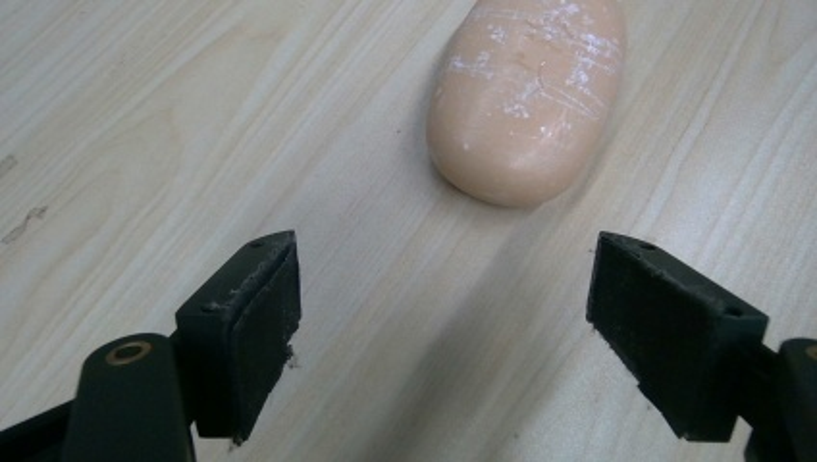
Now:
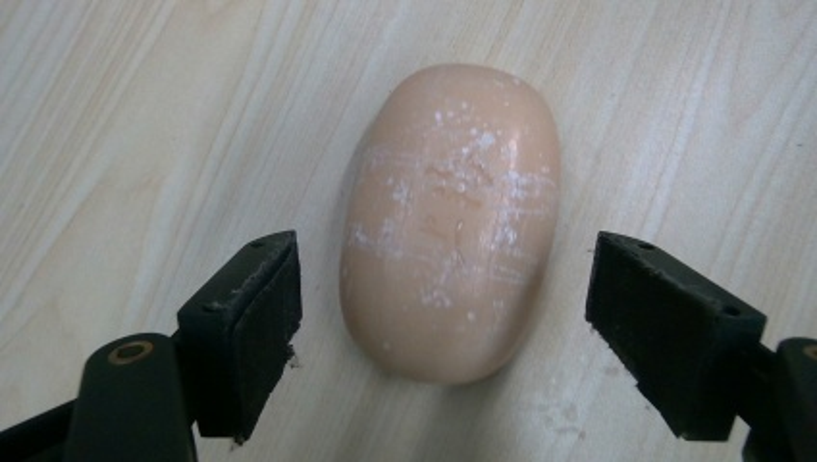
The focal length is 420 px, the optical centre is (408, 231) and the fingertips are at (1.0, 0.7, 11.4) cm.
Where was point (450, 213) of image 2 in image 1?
[537, 52]
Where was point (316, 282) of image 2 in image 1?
[397, 127]
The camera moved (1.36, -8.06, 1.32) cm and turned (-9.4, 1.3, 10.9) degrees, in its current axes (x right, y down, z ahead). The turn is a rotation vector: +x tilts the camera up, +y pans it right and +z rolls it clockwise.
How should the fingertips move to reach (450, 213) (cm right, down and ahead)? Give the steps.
In image 1: (537, 52)
Lens distortion: small
Without the rotation = (537, 52) rotated by (9.4, -1.3, -10.9) degrees = (492, -58)
Shift in y = -58 − 213 = -271 px
Pixels from centre = -58 − 231 = -289 px
Depth = (focal length × move down − pixels from centre × move ahead) ÷ shift = (420 × (-8.06) − (-289) × 1.32) ÷ (-271) = (-3385.2 − (-381.48)) ÷ (-271) = -3003.72 ÷ (-271) = 11.1 cm
Right of the camera = (x − centre x) × depth ÷ focal length = (450 − 408) × 11.1 ÷ 420 = 1.1 cm
Down from the camera = (y − centre y) × depth ÷ focal length = (213 − 231) × 11.1 ÷ 420 = -0.5 cm
From the fingertips = (right, down, depth) − fingertips = (1.1, -0.5, 11.1) − (1.0, 0.7, 11.4) = (0.1, -1.2, -0.3) cm
Would the fingertips close on that exact spot? maybe
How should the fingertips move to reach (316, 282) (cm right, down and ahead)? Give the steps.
In image 1: (397, 127)
Lens distortion: small
Without the rotation = (397, 127) rotated by (9.4, -1.3, -10.9) degrees = (359, 56)
Shift in y = 56 − 282 = -226 px
Pixels from centre = 56 − 231 = -175 px
Depth = (focal length × move down − pixels from centre × move ahead) ÷ shift = (420 × (-8.06) − (-175) × 1.32) ÷ (-226) = (-3385.2 − (-231)) ÷ (-226) = -3154.2 ÷ (-226) = 14.0 cm
Right of the camera = (x − centre x) × depth ÷ focal length = (316 − 408) × 14.0 ÷ 420 = -3.1 cm
Down from the camera = (y − centre y) × depth ÷ focal length = (282 − 231) × 14.0 ÷ 420 = 1.7 cm
From the fingertips = (right, down, depth) − fingertips = (-3.1, 1.7, 14.0) − (1.0, 0.7, 11.4) = (-4.1, 1.0, 2.6) cm
Would the fingertips close on that exact spot? no
